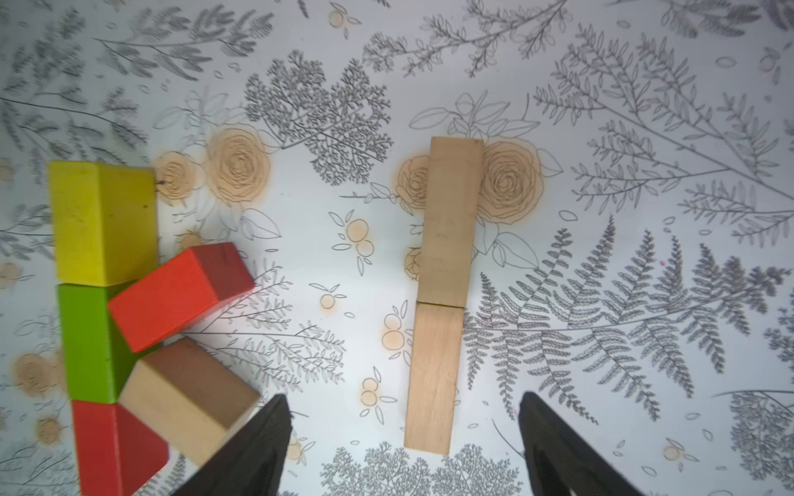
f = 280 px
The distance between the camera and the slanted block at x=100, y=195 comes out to 139 mm.
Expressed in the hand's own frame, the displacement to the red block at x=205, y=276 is 97 mm to the left, 16 mm up and 53 mm forward.
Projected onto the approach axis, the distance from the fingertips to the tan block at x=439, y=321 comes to 47 mm.
